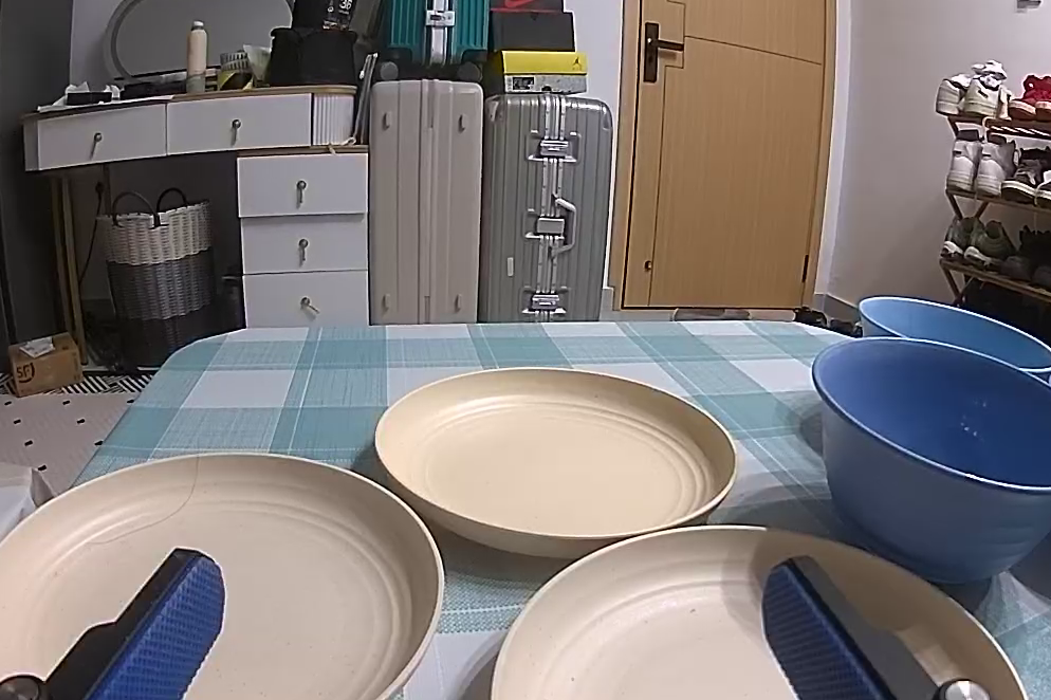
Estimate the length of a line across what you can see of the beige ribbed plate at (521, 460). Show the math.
Real span: about 23.1 cm
Edges: (382, 462), (735, 462)
Apparent span = 735 - 382 = 353 px
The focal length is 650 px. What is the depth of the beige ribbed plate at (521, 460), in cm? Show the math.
Depth = focal length * real span / apparent span = 650 * 23.1 / 353 = 42.5 cm
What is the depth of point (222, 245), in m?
2.15
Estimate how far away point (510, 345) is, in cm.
69.3
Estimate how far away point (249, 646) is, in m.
0.27
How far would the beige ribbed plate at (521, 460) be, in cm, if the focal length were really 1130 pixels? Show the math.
Depth = focal length * real span / apparent span = 1130 * 23.1 / 353 = 73.9 cm
